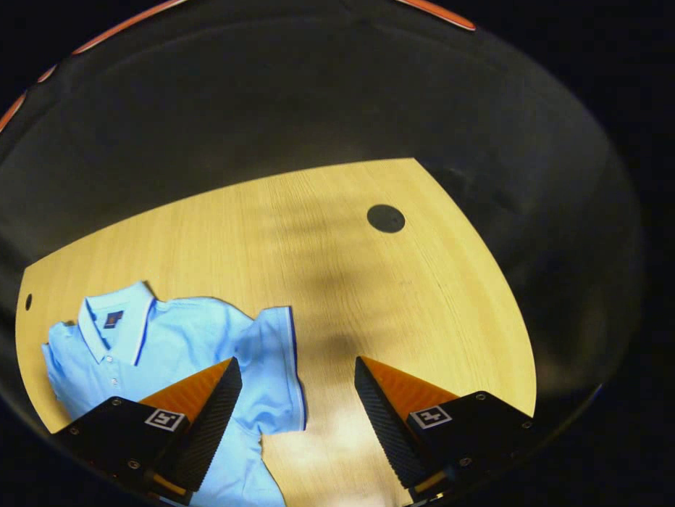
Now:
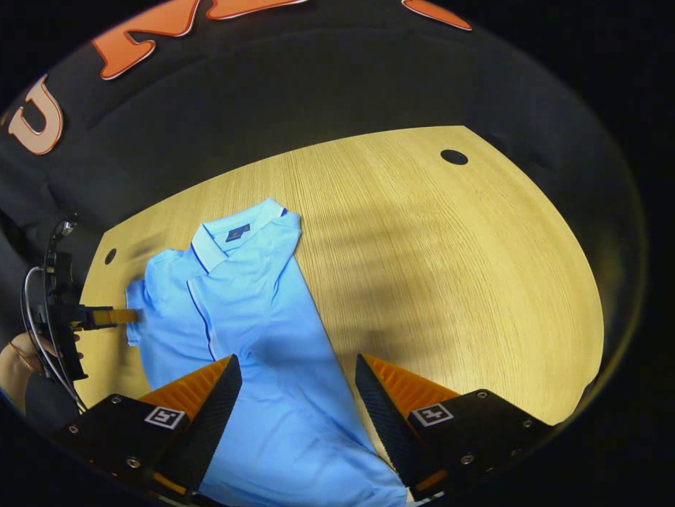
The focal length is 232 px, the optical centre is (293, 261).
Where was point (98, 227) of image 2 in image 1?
[20, 263]
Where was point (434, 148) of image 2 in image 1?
[362, 202]
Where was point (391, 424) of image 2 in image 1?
on the gripper
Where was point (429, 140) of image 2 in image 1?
[359, 187]
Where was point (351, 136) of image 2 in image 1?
[257, 179]
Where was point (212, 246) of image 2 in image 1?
[94, 331]
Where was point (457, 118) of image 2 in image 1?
[406, 149]
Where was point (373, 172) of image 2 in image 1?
[262, 248]
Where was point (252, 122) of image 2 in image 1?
[133, 167]
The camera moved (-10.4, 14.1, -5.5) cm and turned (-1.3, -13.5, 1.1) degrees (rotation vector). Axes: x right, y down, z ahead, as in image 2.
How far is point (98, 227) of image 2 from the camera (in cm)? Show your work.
In image 1: (20, 263)
Lens distortion: too large to triangulate
Depth ≈ 52.3 cm
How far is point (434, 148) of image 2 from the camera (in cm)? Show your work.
In image 1: (362, 202)
Lens distortion: too large to triangulate
Depth ≈ 33.9 cm
